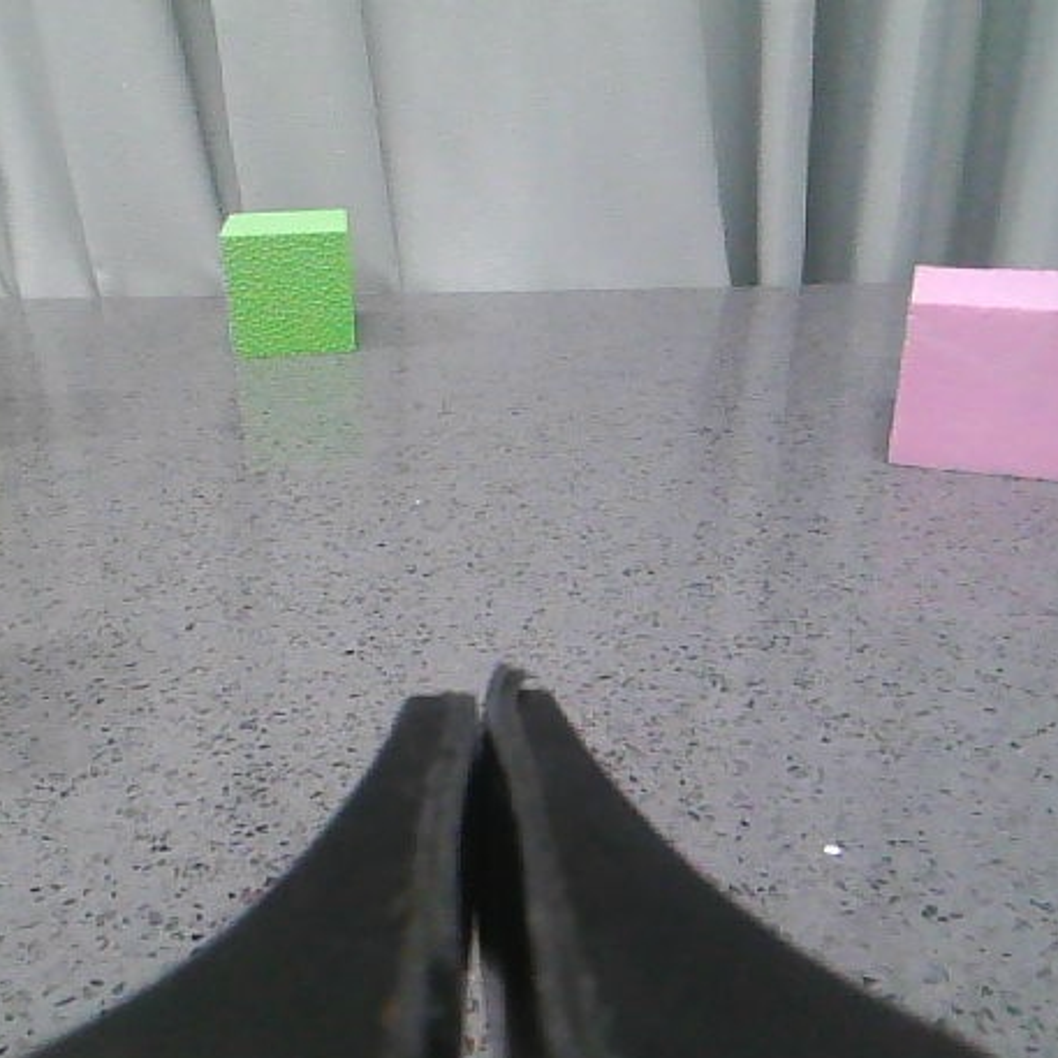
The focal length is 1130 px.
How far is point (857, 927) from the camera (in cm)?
21.0
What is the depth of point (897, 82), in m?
0.645
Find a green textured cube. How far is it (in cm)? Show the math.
Location: (285, 260)
Endpoints: (284, 213), (292, 352)
Size in pixels = sqrt((292 - 284)^2 + (352 - 213)^2) = 139 px
Physical size: about 6.9 cm
Distance = focal length * physical size / size in pixels = 1130 * 6.9 / 139 = 56.1 cm
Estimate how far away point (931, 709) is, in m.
0.272
